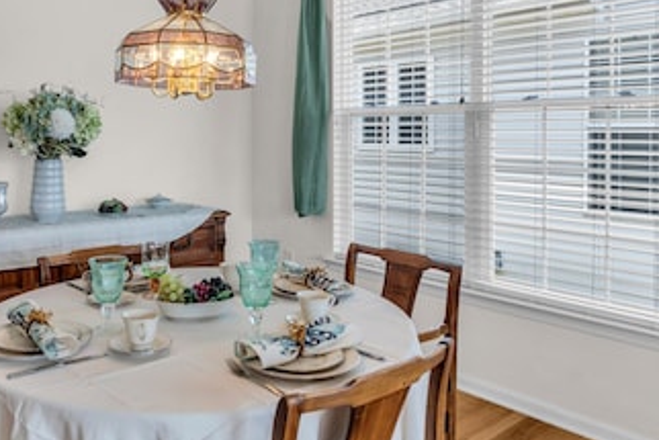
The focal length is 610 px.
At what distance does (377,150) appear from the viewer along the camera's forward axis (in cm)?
383

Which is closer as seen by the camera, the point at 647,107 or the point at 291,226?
the point at 647,107

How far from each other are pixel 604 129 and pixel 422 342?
4.58 ft

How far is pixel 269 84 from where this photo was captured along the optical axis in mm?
4322

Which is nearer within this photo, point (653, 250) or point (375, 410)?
point (375, 410)

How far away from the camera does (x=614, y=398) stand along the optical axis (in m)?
2.97

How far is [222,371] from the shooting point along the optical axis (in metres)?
1.50

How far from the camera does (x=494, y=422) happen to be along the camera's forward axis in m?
3.14

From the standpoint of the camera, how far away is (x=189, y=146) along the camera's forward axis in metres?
4.11

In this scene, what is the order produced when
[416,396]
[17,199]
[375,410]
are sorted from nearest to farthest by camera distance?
[375,410] < [416,396] < [17,199]

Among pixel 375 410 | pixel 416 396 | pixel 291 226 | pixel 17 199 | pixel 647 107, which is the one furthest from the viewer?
pixel 291 226

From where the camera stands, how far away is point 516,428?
310 cm

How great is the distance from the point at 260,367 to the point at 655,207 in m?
2.04

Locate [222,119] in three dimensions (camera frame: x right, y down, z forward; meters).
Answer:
(-0.78, -0.72, 4.28)

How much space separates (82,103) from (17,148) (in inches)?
19.1

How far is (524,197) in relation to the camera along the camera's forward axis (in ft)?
10.5

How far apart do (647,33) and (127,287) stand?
2.36m

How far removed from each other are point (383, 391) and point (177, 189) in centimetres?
307

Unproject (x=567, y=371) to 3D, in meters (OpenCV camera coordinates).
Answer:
(1.05, 0.66, 3.11)

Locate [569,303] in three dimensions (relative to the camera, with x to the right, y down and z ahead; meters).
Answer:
(1.06, 0.36, 3.07)

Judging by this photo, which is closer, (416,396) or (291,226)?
(416,396)

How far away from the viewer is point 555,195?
3084mm

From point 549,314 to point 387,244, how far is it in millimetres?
1038
